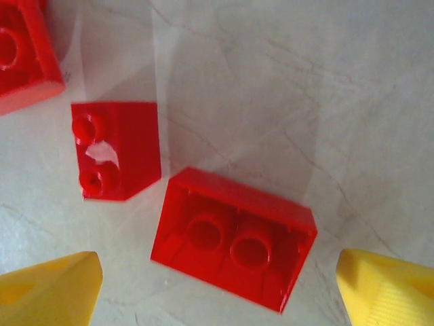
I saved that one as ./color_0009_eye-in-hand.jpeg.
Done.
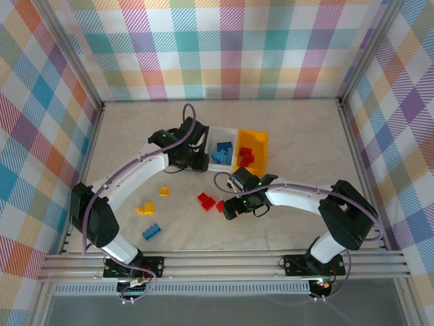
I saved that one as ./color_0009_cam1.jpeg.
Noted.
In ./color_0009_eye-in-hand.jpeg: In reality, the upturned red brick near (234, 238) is 47 mm wide.
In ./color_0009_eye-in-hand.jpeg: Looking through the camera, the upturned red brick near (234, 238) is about 87 mm away.
